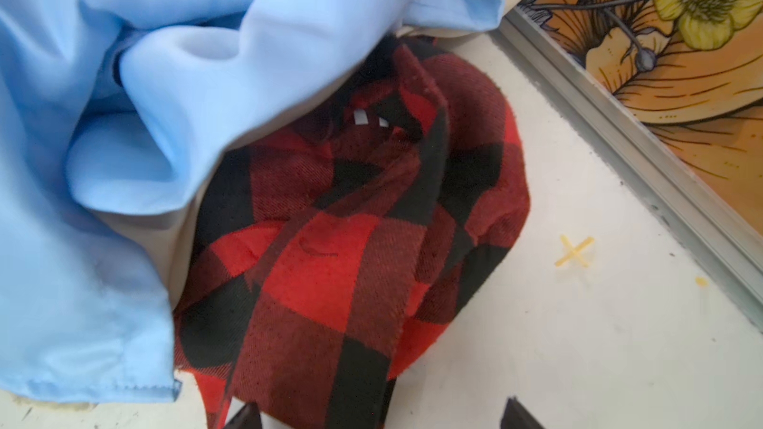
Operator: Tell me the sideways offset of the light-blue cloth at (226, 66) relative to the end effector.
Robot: 3.2 centimeters left
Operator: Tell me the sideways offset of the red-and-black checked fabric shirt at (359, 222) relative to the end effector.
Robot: 0.5 centimeters left
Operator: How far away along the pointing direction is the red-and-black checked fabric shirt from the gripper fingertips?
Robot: roughly 3.1 centimeters
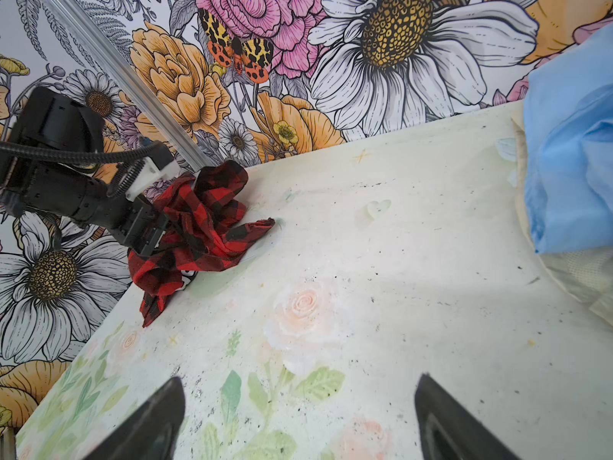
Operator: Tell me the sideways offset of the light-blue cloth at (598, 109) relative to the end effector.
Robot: 22.0 centimeters right
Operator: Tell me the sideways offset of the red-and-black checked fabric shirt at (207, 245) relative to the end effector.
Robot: 15.7 centimeters left
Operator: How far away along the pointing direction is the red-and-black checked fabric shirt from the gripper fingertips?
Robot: roughly 34.5 centimeters
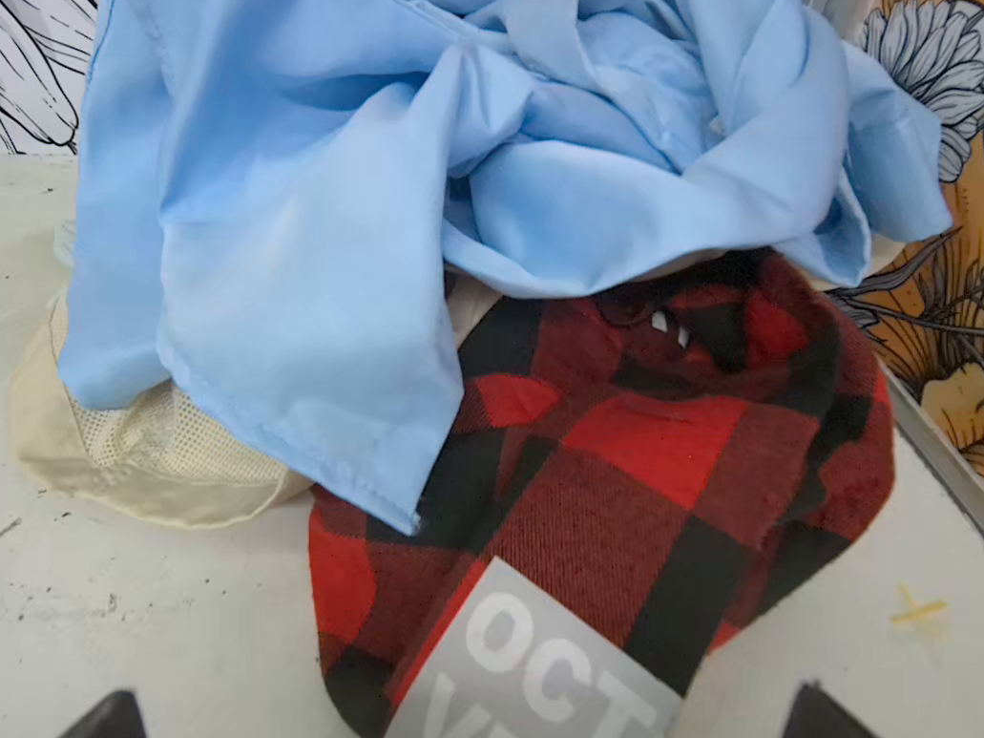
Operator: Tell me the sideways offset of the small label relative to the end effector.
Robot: 1.6 centimeters right
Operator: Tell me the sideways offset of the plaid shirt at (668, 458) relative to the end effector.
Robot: 5.3 centimeters right
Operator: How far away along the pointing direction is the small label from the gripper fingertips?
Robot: roughly 3.0 centimeters
